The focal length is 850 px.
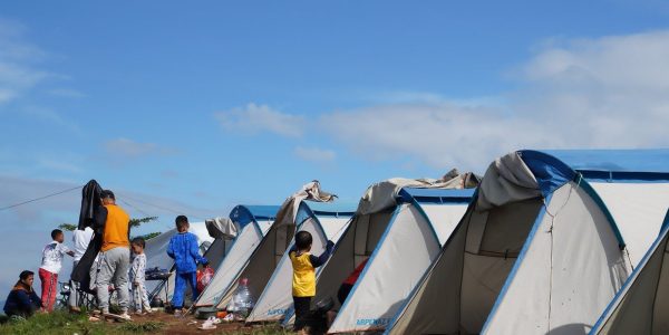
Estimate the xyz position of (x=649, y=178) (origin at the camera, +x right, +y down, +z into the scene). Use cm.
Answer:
(272, 9, 734)

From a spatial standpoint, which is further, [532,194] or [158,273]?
[158,273]

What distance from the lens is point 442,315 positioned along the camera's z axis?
8.81 meters

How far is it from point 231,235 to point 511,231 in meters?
8.08

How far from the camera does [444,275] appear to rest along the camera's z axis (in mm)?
8695

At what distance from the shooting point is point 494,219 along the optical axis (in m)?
8.77

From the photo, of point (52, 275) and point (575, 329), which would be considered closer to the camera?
point (575, 329)

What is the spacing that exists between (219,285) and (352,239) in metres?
3.69

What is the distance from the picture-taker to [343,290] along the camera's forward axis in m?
9.94

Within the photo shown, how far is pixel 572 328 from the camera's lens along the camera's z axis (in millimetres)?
6922

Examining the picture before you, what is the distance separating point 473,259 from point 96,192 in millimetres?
5220

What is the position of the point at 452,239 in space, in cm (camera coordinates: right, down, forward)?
(118, 72, 854)

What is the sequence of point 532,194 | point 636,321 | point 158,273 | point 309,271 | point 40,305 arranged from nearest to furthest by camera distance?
point 636,321
point 532,194
point 309,271
point 40,305
point 158,273

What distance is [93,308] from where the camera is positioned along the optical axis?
12602 mm

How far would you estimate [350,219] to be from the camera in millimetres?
11633

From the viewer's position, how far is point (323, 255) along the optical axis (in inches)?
374

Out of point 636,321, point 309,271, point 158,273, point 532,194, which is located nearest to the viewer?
point 636,321

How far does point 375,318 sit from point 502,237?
177 centimetres

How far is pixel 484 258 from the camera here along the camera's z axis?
8.88 meters

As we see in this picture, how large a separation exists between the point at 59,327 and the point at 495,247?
5462 millimetres

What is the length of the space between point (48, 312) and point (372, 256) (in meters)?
5.56

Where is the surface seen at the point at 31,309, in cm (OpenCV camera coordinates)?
(-432, 203, 1214)
